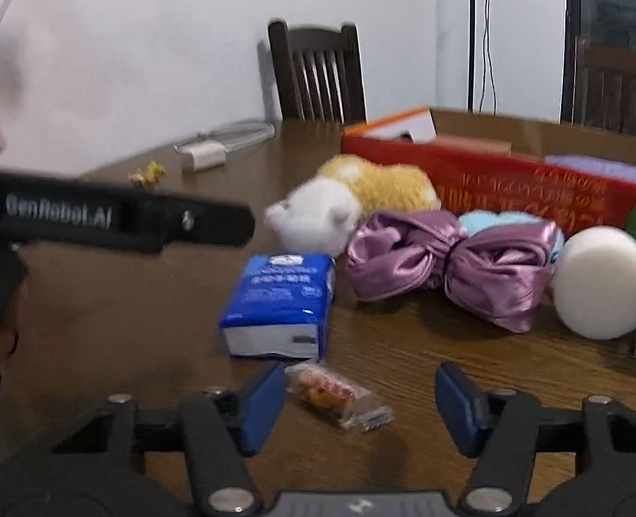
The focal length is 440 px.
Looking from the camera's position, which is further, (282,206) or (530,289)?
(282,206)

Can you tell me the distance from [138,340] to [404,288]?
16.6cm

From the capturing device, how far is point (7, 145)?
1.807 ft

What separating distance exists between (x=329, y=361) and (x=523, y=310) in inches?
4.29

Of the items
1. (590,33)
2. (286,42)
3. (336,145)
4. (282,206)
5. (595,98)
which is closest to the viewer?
(282,206)

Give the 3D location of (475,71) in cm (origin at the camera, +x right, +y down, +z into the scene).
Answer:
(70.6, -87.0, 179.1)

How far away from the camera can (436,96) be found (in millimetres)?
1976

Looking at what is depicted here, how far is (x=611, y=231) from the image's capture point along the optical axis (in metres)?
0.21

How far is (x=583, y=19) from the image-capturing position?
4.981ft

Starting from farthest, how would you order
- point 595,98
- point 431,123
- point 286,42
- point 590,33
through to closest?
point 590,33, point 595,98, point 286,42, point 431,123

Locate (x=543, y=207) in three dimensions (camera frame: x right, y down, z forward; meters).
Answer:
(0.179, -0.042, 0.316)

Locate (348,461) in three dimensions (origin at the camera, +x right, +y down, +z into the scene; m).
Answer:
(0.011, 0.085, 0.169)

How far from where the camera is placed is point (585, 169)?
1.381ft

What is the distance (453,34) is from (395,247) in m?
1.94

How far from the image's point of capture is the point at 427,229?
0.26m

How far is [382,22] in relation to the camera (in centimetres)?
142.5

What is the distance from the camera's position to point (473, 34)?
1.58m

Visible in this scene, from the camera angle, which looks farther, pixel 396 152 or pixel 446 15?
pixel 446 15

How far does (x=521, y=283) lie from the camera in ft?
0.70

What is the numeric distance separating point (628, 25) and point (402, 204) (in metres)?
2.00

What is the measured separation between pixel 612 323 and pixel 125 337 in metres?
0.29

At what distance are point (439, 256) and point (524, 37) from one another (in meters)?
1.89
